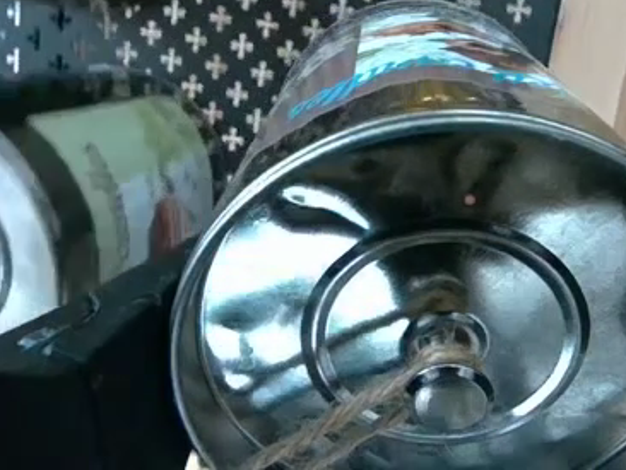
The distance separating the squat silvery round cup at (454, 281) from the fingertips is 3.7 centimetres.
